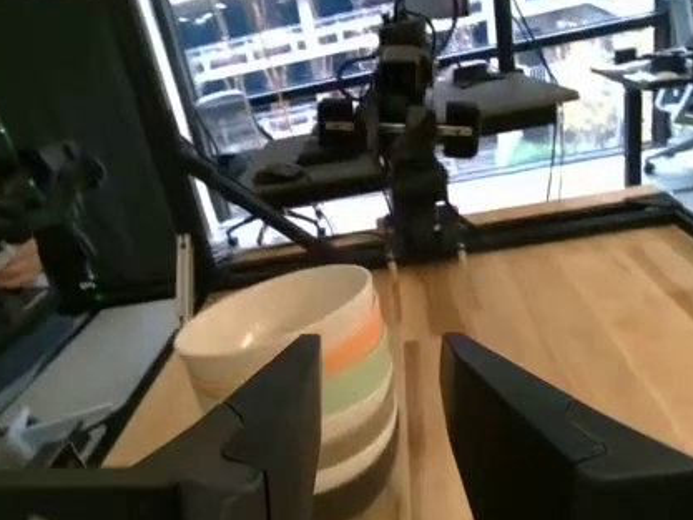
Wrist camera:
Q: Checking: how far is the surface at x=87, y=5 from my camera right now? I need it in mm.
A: 3203 millimeters.
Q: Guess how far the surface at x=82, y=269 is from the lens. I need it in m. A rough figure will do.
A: 0.91 meters.
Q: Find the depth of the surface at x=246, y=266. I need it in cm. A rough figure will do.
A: 94 centimeters.
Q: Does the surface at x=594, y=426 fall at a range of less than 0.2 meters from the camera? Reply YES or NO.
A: YES.
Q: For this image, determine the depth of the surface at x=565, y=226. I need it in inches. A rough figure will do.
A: 33 inches.
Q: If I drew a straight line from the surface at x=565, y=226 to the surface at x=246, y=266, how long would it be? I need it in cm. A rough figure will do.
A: 52 centimeters.
